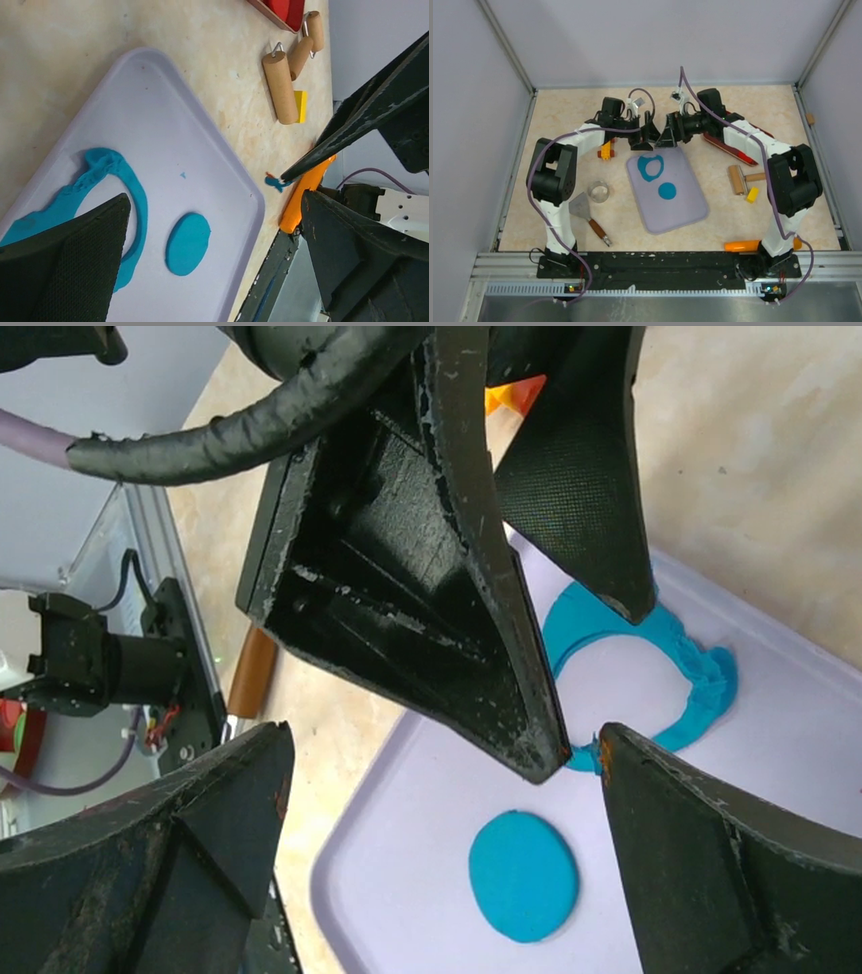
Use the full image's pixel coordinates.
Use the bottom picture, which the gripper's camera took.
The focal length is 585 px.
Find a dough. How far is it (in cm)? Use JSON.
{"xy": [694, 684], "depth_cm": 24.8}
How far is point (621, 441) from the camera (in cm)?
18.7
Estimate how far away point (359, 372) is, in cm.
8.9
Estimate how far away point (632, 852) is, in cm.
12.1
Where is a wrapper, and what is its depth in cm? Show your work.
Position in the image: (524, 876)
Endpoints: (494, 817), (553, 933)
Size in pixels = √((553 − 494)² + (933 − 817)²) = 130 px
Real size ≈ 6.2 cm
Depth = focal length × real size ÷ size in pixels = 585 × 6.2 ÷ 130 = 27.9 cm
